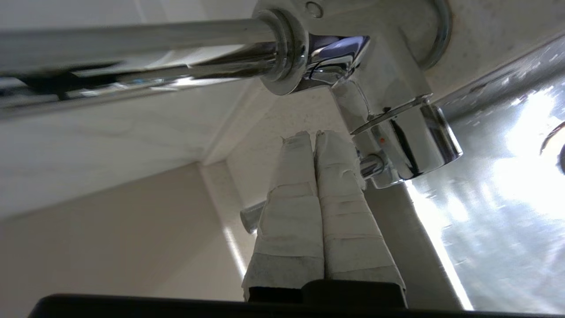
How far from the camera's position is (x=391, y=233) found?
444mm

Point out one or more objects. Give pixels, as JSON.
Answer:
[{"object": "thin lever", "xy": [252, 217]}]
